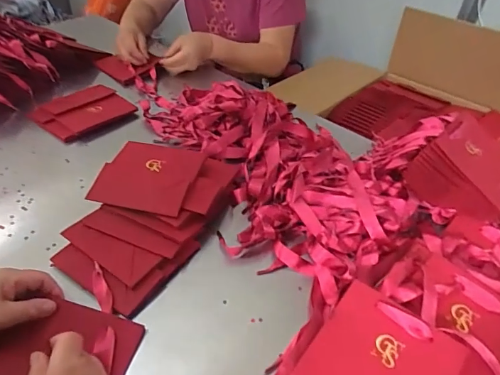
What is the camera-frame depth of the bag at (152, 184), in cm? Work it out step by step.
Edges: (85, 198), (204, 156)
Actual size parallel to the image plane ≈ 19.0 cm
Size in the image = √((204 − 85)² + (198 − 156)²) = 126 px
Focal length ≈ 400 px
Depth = focal length × actual size / size in the image = 400 × 19.0 / 126 = 60.3 cm
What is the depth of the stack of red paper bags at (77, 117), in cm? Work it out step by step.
Edges: (30, 116), (137, 108)
Actual size parallel to the image plane ≈ 21.4 cm
Size in the image = √((137 − 30)² + (116 − 108)²) = 107 px
Depth = focal length × actual size / size in the image = 400 × 21.4 / 107 = 80.0 cm
